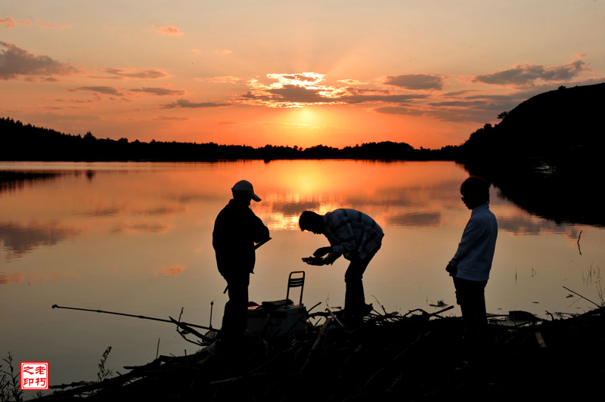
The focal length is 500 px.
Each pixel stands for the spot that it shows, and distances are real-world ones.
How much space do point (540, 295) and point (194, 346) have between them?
903cm

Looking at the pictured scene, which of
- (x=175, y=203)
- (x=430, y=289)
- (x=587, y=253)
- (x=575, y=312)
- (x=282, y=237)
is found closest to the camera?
(x=575, y=312)

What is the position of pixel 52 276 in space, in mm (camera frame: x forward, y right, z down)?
(15711, -7841, 2384)

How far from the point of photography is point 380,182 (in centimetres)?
6438

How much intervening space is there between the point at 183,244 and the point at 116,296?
25.1ft

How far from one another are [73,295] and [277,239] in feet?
32.0

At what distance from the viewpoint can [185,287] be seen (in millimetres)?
14102

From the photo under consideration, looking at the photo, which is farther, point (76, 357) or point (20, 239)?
point (20, 239)

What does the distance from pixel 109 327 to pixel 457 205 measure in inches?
1203

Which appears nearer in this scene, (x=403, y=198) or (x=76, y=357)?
(x=76, y=357)

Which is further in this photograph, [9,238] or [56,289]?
[9,238]

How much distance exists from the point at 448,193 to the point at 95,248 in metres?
34.4

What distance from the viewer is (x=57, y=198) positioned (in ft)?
134

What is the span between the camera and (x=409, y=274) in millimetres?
15602

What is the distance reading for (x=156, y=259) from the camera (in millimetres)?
18109

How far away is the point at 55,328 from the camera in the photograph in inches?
424

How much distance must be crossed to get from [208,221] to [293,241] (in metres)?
8.29

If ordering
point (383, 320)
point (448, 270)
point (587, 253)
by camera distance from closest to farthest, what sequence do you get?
point (448, 270)
point (383, 320)
point (587, 253)

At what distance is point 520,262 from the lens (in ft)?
56.9

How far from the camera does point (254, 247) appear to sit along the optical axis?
7082 mm

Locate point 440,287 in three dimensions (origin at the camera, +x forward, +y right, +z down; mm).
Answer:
(13938, 3841, 2410)

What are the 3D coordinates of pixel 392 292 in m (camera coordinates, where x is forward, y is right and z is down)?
(13.64, 2.46, 2.48)

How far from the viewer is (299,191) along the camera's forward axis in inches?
1944
